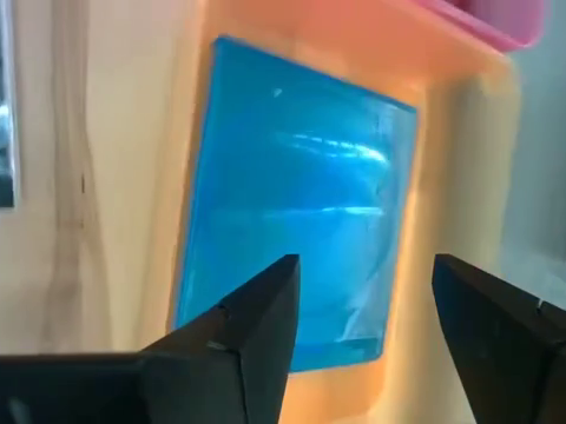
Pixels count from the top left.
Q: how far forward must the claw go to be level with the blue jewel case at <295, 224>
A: 108 mm forward.
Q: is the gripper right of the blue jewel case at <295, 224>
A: Yes.
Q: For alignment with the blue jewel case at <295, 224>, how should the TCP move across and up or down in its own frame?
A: 36 mm left, 30 mm down.
